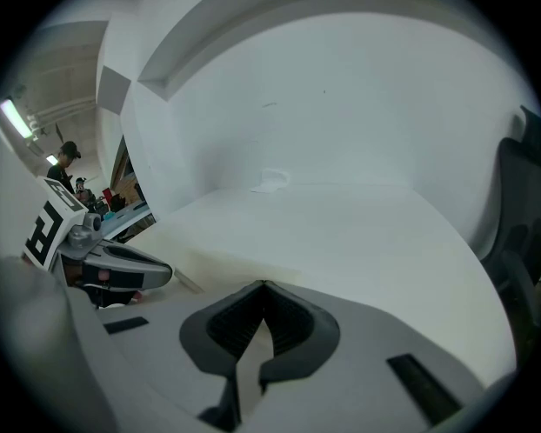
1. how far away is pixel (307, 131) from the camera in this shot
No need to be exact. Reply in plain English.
Estimated at 35cm.
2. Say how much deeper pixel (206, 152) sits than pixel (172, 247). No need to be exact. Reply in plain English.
Estimated 30cm.
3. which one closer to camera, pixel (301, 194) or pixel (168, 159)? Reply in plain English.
Pixel (301, 194) is closer to the camera.
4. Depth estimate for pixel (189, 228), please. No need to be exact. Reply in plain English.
About 31cm.
